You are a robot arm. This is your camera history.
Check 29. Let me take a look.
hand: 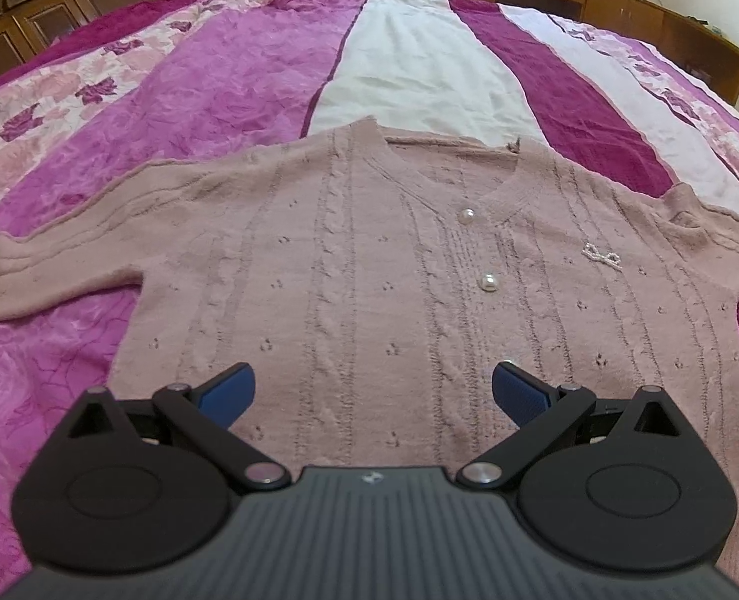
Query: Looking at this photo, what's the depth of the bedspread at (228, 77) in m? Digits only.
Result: 0.46
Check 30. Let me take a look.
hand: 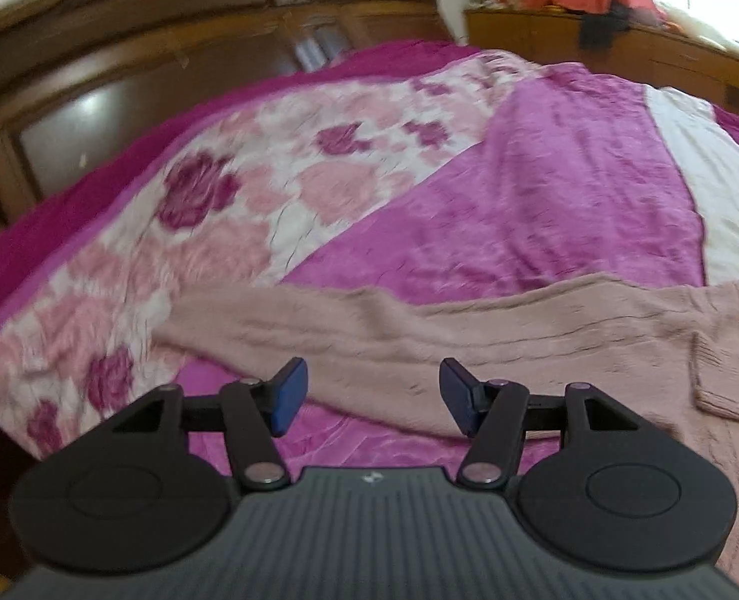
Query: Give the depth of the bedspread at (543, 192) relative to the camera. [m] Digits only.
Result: 0.40
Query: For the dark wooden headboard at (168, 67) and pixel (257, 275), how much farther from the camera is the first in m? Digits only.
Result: 0.19
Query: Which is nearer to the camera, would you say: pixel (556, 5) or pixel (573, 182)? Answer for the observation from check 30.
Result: pixel (573, 182)
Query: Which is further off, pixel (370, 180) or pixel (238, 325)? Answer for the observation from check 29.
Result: pixel (370, 180)
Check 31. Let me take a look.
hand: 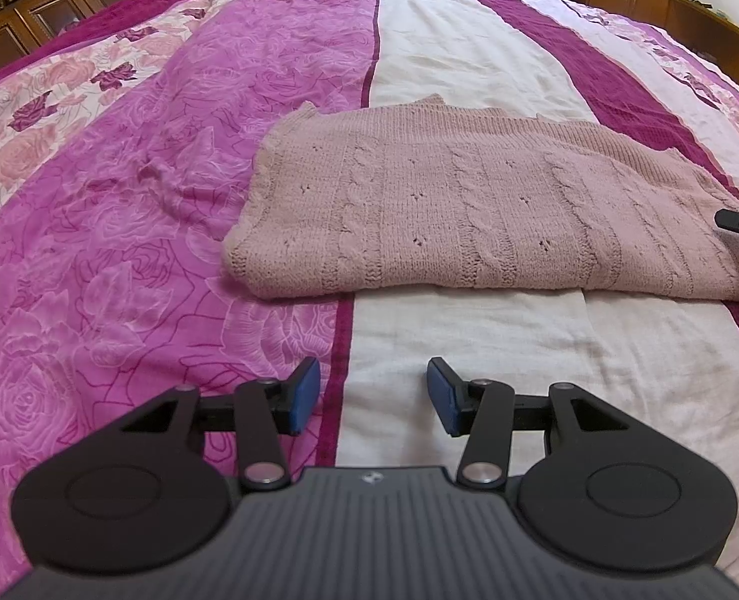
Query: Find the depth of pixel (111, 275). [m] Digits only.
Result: 0.21
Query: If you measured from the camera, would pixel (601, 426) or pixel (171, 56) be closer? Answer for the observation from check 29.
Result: pixel (601, 426)
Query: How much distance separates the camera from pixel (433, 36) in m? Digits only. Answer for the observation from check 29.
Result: 0.60
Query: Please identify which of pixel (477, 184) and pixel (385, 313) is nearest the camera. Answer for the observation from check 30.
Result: pixel (385, 313)
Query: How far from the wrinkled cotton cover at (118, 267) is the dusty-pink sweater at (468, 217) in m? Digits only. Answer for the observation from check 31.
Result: 0.23
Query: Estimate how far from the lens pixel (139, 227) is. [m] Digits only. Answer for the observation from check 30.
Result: 0.37
